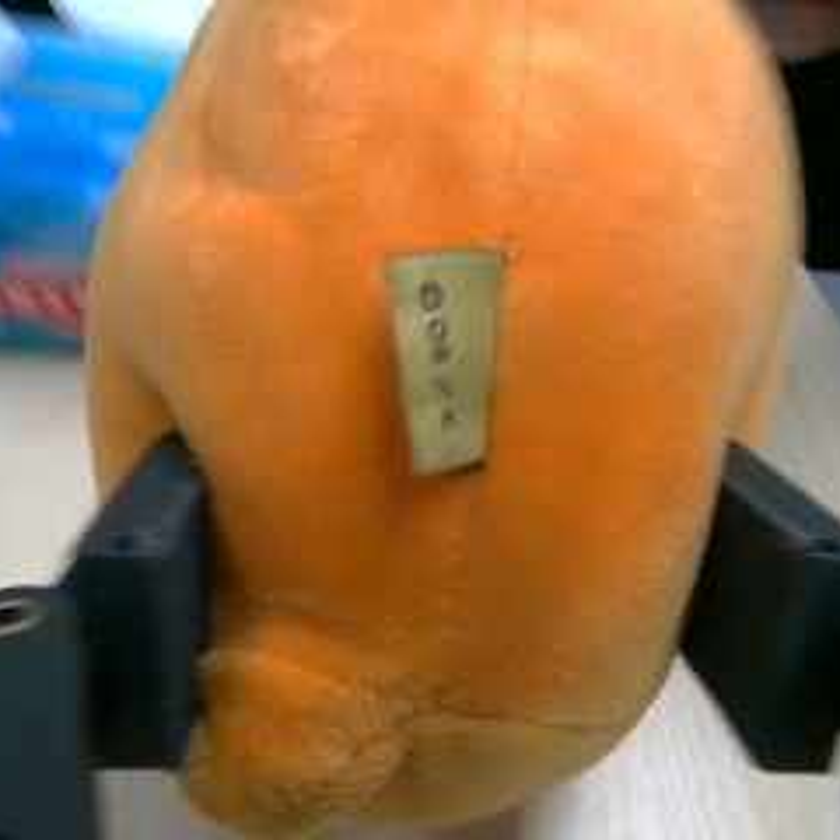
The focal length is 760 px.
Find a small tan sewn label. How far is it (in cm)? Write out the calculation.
Position in the image: (446, 358)
Edge pixels: (444, 255), (470, 467)
Apparent size = √((470 - 444)² + (467 - 255)²) = 214 px
Actual size ≈ 2.0 cm
Depth = focal length · actual size / apparent size = 760 · 2.0 / 214 = 7.1 cm
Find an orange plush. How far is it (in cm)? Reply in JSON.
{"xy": [435, 421], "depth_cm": 7.2}
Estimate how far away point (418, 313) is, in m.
0.069
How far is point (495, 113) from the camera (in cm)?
6.9
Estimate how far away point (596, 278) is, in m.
0.068
